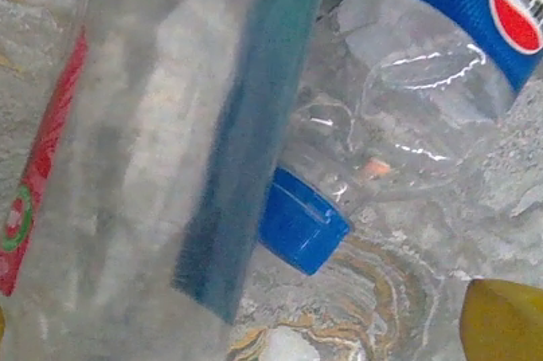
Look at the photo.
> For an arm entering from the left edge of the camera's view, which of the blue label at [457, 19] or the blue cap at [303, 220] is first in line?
the blue cap
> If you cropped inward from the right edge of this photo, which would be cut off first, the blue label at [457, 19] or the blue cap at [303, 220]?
the blue label
